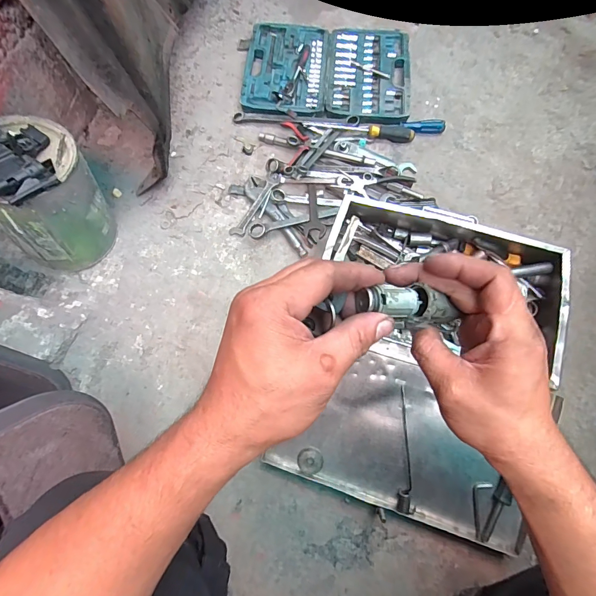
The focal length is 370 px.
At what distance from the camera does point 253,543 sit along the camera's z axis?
0.566 metres

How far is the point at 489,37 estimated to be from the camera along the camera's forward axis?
101.1 centimetres

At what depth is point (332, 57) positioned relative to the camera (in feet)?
3.041

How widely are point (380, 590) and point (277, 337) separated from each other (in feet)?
1.841

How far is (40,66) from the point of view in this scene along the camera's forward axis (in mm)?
702

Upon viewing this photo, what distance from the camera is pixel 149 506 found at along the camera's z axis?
7.44 inches

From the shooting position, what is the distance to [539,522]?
227mm

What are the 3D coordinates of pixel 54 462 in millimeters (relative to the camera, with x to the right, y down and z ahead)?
(-288, 195, 433)

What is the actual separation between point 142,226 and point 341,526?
656 millimetres

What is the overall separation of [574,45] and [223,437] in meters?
1.383

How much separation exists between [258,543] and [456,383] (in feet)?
1.625

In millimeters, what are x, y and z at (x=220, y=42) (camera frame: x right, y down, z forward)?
(-209, -688, 987)

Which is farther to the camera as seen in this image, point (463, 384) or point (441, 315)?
point (441, 315)

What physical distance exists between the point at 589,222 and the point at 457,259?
76.2 cm

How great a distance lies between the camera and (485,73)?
954 millimetres

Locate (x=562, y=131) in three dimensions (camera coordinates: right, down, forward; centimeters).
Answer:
(63.7, -40.0, 88.1)

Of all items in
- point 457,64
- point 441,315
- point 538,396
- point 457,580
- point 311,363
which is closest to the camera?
point 311,363

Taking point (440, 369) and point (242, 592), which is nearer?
point (440, 369)

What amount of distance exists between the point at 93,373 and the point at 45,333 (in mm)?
98

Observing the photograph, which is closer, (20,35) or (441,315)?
(441,315)

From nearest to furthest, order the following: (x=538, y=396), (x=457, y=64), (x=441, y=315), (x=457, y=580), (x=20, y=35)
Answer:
1. (x=538, y=396)
2. (x=441, y=315)
3. (x=457, y=580)
4. (x=20, y=35)
5. (x=457, y=64)

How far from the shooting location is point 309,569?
55.3 centimetres

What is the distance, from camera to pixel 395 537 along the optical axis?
1.867ft
